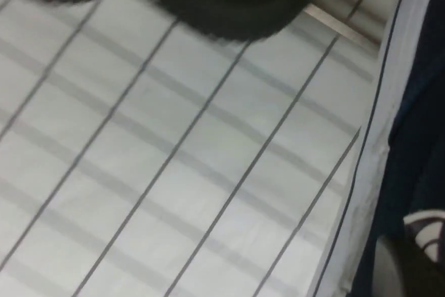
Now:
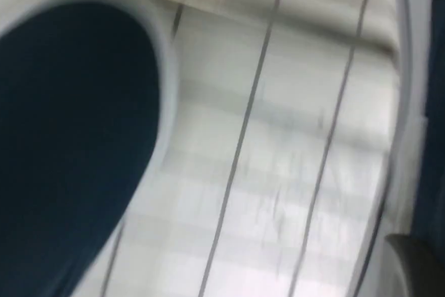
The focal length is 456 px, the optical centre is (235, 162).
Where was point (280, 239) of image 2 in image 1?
hidden
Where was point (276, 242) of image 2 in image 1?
hidden
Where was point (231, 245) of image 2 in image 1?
hidden
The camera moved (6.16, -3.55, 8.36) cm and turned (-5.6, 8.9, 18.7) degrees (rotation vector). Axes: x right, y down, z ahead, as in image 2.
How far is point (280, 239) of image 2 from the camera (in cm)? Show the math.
Same point in image 1: hidden, so can't triangulate
Depth by eye ≈ 24.6 cm
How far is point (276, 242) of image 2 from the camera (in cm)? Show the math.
Same point in image 1: hidden, so can't triangulate
Depth by eye ≈ 24.6 cm
